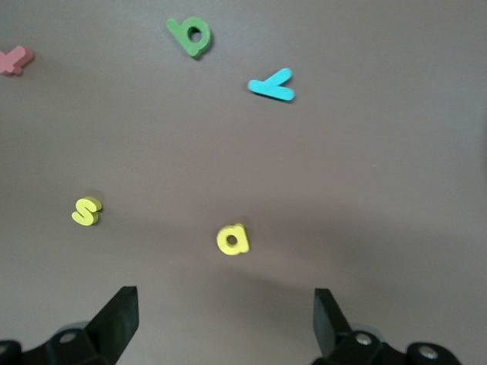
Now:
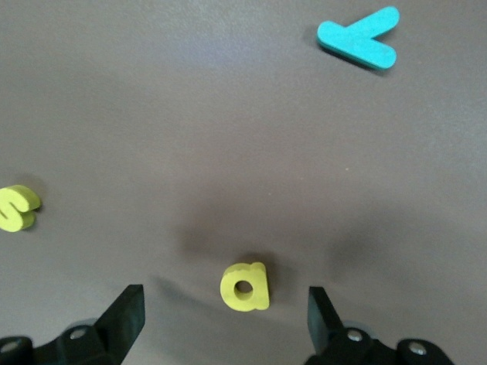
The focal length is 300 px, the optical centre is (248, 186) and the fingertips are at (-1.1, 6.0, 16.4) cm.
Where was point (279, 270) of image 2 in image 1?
[252, 226]
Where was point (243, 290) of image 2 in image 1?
[231, 241]
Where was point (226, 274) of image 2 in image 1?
[220, 233]
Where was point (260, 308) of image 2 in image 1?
[244, 252]
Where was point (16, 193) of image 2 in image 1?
[88, 201]
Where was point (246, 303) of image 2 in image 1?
[234, 249]
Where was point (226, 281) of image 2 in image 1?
[220, 237]
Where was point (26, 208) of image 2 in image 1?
[95, 209]
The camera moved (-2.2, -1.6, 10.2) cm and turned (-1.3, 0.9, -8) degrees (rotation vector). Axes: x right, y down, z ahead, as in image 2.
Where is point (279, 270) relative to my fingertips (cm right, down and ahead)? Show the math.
In image 1: (252, 226)
Lens distortion: small
With the camera's turn undone = (252, 226) rotated by (1.3, -0.9, 8) degrees = (242, 219)
Shift in y = 219 − 270 = -51 px
Pixels from centre = 219 − 186 = 33 px
Depth = (focal length × move down − pixels from centre × move ahead) ÷ shift = (300 × (-1.6) − 33 × 10.2) ÷ (-51) = (-480 − 336.6) ÷ (-51) = -816.6 ÷ (-51) = 16.0 cm
Right of the camera = (x − centre x) × depth ÷ focal length = (279 − 248) × 16.0 ÷ 300 = 1.7 cm
Down from the camera = (y − centre y) × depth ÷ focal length = (270 − 186) × 16.0 ÷ 300 = 4.5 cm
From the fingertips = (right, down, depth) − fingertips = (1.7, 4.5, 16.0) − (-1.1, 6.0, 16.4) = (2.8, -1.5, -0.4) cm
Between the fingers? maybe
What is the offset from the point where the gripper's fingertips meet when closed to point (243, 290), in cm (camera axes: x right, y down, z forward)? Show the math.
In image 1: (231, 241)
Lens distortion: small
With the camera's turn undone = (231, 241) rotated by (1.3, -0.9, 8) degrees = (219, 231)
Shift in y = 231 − 290 = -59 px
Pixels from centre = 231 − 186 = 45 px
Depth = (focal length × move down − pixels from centre × move ahead) ÷ shift = (300 × (-1.6) − 45 × 10.2) ÷ (-59) = (-480 − 459) ÷ (-59) = -939 ÷ (-59) = 15.9 cm
Right of the camera = (x − centre x) × depth ÷ focal length = (243 − 248) × 15.9 ÷ 300 = -0.3 cm
Down from the camera = (y − centre y) × depth ÷ focal length = (290 − 186) × 15.9 ÷ 300 = 5.5 cm
From the fingertips = (right, down, depth) − fingertips = (-0.3, 5.5, 15.9) − (-1.1, 6.0, 16.4) = (0.8, -0.5, -0.5) cm
Between the fingers? yes
